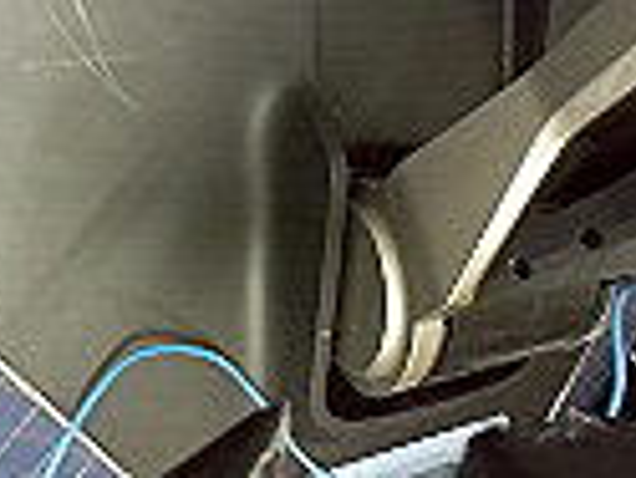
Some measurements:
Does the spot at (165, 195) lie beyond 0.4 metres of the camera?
no
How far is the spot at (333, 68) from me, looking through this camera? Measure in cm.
The spot at (333, 68) sits about 29.8 centimetres away.
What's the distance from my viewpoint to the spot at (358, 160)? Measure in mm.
That's 315 millimetres.
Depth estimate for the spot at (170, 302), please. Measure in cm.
25.6 centimetres, roughly.
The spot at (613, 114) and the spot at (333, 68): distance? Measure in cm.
Approximately 18.2 centimetres.
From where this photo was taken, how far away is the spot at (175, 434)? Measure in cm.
Its depth is about 27.3 centimetres.
